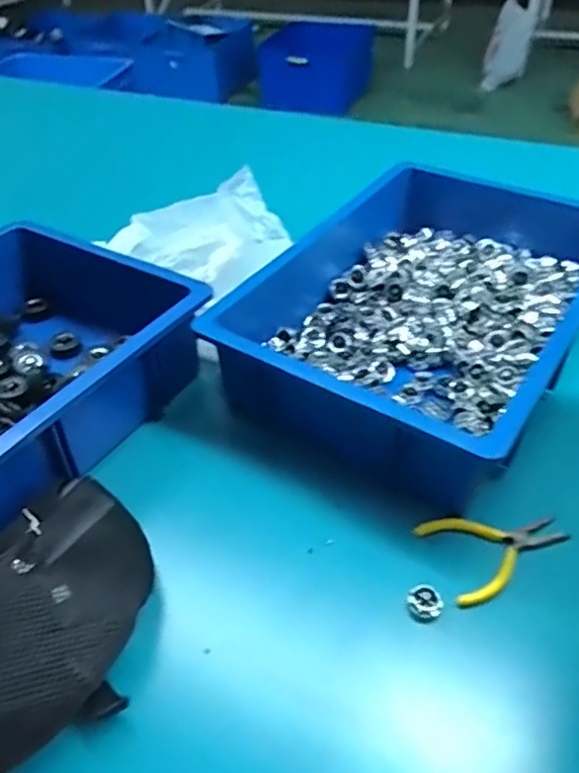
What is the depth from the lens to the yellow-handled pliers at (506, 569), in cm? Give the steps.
Edges: (414, 535), (570, 535)
Physical size across the view: about 13.3 cm
Size in pixels = 570 - 414 = 156 px
Focal length: about 630 px
Distance = focal length * physical size / size in pixels = 630 * 13.3 / 156 = 53.7 cm
